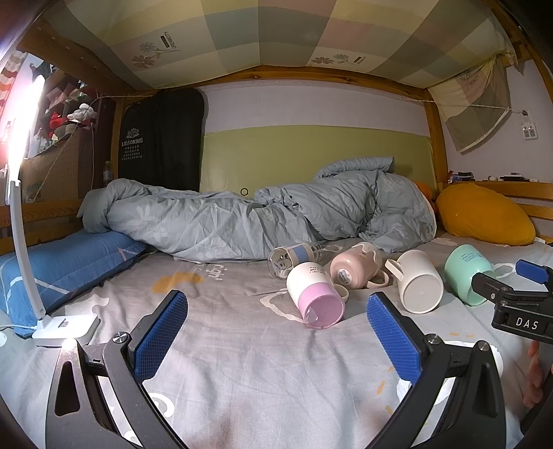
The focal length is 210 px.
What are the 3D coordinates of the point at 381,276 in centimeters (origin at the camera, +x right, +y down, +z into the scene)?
(22.0, 9.6, 39.7)

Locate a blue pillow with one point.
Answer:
(66,263)

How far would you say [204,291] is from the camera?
0.406 meters

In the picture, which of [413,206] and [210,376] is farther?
[413,206]

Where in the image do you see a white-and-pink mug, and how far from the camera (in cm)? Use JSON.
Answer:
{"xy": [316, 296], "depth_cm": 27.5}

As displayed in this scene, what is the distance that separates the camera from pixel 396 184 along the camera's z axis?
0.812 metres

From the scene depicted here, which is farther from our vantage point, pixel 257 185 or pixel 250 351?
pixel 257 185

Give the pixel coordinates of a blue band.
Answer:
[300, 254]

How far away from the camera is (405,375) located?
0.185ft

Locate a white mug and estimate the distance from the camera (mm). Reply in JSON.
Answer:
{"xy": [416, 282], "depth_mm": 259}

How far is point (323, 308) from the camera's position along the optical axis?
10.95 inches

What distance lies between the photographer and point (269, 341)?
25.0 centimetres

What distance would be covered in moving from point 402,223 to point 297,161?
23.83 inches

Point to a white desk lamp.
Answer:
[66,326]

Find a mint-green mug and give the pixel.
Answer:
[466,270]

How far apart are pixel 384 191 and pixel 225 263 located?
703mm

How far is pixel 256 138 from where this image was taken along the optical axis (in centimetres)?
100.6

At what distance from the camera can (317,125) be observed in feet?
3.314

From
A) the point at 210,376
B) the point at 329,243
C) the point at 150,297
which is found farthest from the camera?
the point at 329,243

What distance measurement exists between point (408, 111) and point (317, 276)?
4.397 ft

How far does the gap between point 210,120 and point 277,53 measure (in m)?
0.490

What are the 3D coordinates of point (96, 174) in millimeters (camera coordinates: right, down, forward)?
(-939, -292, 793)

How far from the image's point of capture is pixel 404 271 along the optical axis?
29.8 centimetres
